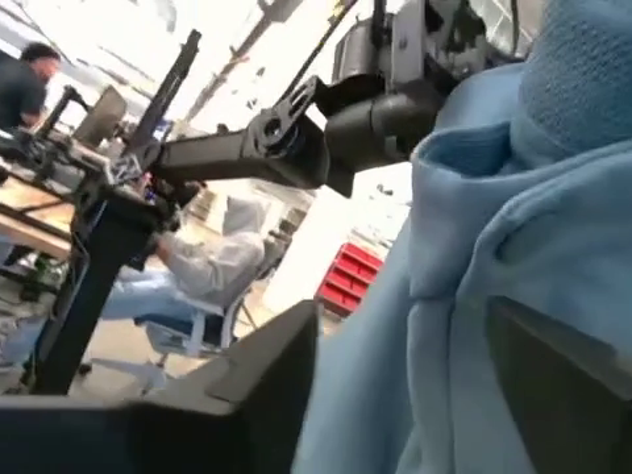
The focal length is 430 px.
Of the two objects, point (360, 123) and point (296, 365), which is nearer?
point (296, 365)

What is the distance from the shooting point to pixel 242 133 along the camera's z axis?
1.404 ft

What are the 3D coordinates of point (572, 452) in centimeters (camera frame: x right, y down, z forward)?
(4.2, 3.6, 6.6)

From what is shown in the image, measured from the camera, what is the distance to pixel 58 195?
7.229 ft

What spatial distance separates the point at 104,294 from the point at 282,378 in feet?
1.639

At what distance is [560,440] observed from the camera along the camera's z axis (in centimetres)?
6.9

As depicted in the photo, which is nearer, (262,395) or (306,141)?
(262,395)

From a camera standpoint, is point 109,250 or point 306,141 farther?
point 109,250

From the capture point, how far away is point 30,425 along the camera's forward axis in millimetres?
38

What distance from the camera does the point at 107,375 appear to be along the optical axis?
2.191 metres

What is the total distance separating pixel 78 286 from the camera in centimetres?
49.5

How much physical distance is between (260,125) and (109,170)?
0.225 metres

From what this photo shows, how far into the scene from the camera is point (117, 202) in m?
0.497

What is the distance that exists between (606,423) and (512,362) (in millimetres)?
29

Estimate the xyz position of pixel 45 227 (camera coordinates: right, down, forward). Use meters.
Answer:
(-1.088, -0.039, 1.830)

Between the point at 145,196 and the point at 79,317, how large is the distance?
0.153 metres

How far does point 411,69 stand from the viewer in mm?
238

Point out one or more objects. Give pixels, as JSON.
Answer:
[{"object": "shirt", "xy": [593, 198]}]
